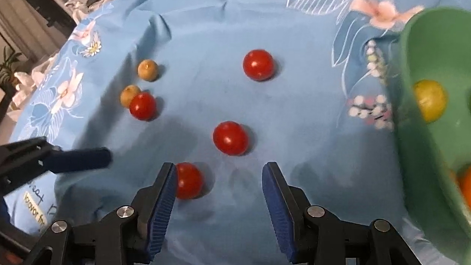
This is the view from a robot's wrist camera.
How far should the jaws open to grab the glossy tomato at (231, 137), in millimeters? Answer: 25
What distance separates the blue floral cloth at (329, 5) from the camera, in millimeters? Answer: 236
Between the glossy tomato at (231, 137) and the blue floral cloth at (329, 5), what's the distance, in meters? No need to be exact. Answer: 0.20
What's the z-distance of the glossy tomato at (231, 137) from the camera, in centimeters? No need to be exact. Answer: 17
